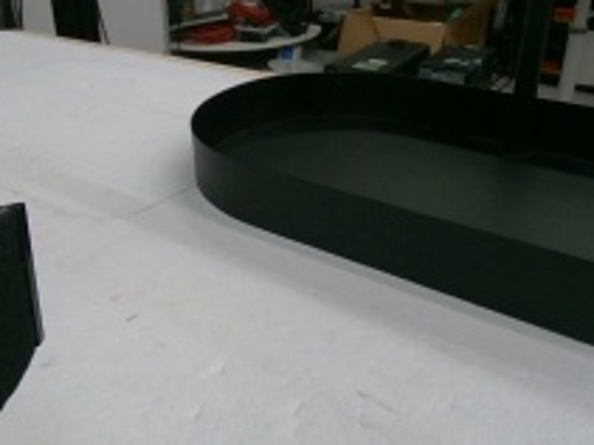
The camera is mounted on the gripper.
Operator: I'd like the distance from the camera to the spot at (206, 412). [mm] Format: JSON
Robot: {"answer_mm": 176}
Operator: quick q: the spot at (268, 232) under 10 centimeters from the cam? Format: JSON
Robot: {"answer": false}
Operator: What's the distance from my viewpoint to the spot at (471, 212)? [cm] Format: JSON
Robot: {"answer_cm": 28.3}
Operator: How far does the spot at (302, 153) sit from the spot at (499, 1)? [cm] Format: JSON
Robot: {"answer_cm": 275.8}
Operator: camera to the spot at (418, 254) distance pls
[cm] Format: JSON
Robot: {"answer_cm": 22.7}
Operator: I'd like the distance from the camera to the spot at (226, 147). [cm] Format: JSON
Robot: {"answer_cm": 35.0}
